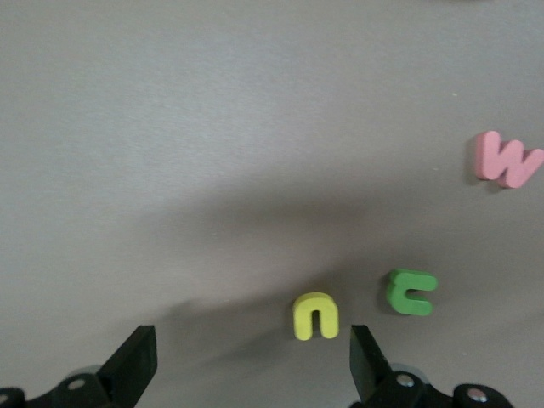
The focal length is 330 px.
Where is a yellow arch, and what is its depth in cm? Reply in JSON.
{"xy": [310, 302], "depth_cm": 17.7}
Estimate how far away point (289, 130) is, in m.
0.17
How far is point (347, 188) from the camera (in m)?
0.18
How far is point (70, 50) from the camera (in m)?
0.16
